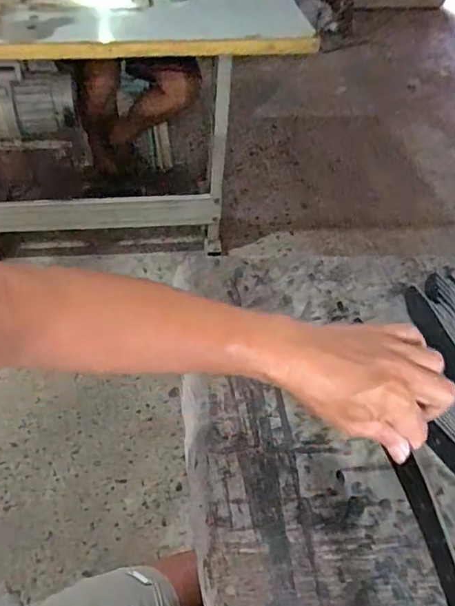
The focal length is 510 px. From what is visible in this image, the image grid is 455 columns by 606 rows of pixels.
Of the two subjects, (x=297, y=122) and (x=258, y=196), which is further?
(x=297, y=122)

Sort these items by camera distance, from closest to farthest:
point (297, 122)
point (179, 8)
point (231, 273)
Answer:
point (231, 273) < point (179, 8) < point (297, 122)

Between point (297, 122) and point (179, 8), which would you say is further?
point (297, 122)

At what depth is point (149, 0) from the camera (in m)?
1.362

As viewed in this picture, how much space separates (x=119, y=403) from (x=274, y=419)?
955 mm

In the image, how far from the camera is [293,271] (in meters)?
0.624

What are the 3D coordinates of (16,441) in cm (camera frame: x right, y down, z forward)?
(-54.8, 36.1, 125.9)

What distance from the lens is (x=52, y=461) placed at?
4.066 feet

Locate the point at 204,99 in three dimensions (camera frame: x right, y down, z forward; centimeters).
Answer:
(-8.7, -71.6, 182.7)

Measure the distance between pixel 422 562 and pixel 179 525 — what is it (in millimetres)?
828

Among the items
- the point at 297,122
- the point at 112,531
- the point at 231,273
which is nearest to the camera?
the point at 231,273

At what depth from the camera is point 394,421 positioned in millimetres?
371

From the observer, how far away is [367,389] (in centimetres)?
36.2

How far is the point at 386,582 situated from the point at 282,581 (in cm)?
8.6

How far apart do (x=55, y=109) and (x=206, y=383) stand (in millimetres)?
997

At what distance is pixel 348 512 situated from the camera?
449 millimetres

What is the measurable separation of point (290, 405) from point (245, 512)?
0.391 ft

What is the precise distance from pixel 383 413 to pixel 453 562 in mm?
165

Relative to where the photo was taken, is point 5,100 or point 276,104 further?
point 276,104

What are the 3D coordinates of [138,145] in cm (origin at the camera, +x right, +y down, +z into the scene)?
(-36.4, -63.1, 204.9)

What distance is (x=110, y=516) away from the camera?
1.160 metres

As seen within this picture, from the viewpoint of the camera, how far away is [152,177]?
2.182 meters

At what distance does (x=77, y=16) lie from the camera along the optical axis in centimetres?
120.8
